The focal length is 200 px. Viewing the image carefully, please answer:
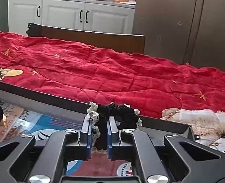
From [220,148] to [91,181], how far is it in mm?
268

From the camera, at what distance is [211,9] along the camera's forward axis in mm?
1124

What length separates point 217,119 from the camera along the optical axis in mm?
313

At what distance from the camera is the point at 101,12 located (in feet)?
5.391

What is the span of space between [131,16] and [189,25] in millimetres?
566

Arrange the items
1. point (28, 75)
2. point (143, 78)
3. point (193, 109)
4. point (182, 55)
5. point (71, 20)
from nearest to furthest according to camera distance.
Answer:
point (193, 109), point (28, 75), point (143, 78), point (182, 55), point (71, 20)

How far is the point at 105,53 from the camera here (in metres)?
0.519

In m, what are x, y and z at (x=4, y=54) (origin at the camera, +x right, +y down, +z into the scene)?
(-0.265, -0.087, 0.441)

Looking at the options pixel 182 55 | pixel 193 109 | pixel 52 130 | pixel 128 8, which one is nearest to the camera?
pixel 52 130

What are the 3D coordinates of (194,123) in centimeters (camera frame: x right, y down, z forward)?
(13.3, 5.4, 30.8)

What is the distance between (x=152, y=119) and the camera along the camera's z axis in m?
0.253

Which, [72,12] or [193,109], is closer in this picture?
[193,109]

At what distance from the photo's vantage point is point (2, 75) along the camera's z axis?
0.368 metres

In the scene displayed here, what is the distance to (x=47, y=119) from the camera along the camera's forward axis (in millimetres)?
264

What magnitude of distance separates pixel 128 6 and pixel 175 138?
164.5 cm

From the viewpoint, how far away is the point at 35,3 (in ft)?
5.622

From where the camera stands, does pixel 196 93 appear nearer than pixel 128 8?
Yes

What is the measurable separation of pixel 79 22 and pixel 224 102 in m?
1.581

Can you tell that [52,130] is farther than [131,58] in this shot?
No

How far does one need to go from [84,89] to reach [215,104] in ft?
0.841

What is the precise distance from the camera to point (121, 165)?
217 millimetres

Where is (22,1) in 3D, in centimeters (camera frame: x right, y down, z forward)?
(-90.2, -88.8, 172.9)

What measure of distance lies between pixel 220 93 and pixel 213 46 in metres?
0.985
